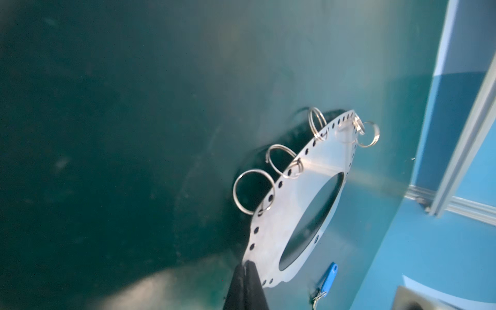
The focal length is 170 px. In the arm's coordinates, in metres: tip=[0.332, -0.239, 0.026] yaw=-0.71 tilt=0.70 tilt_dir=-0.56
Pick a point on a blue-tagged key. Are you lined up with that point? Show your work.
Blue-tagged key: at (333, 269)
Where the gripper would land, going straight down: (226, 254)
Error right in the image ≈ 0.183 m
Error up in the image ≈ -0.137 m
Image right, in the arm's axes = (cos(yaw), sin(yaw)) = (cos(-0.71), sin(-0.71)) = (0.758, -0.652)
Image up, in the arm's axes = (-sin(yaw), cos(yaw)) = (0.652, 0.758)
Move = error right × image right + error up × image up = 0.183 × (0.758, -0.652) + (-0.137) × (0.652, 0.758) = (0.049, -0.223) m
New position = tip + move = (0.332, -0.239) + (0.049, -0.223) = (0.381, -0.462) m
Distance to move = √(0.049² + (-0.223)²) = 0.228 m
Lined up (within 0.02 m)? 0.228 ≥ 0.02, so no
